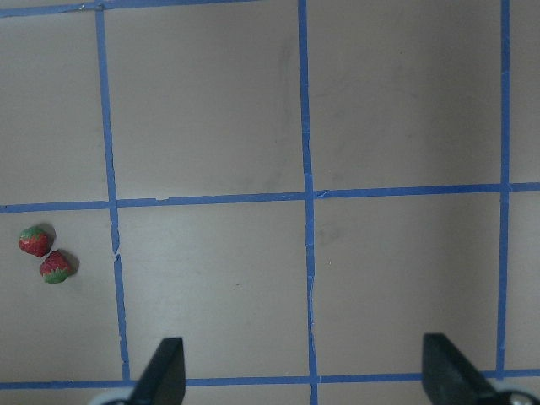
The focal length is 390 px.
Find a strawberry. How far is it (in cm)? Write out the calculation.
Location: (35, 244)
Edges: (30, 253), (40, 227)
Span in pixels = √((40 − 30)² + (253 − 227)²) = 28 px
Real span ≈ 3.3 cm
Depth = focal length × real span / span in pixels = 390 × 3.3 / 28 = 46.0 cm
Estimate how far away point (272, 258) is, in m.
0.490
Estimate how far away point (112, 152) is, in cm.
48.1
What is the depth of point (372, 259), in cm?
48.7
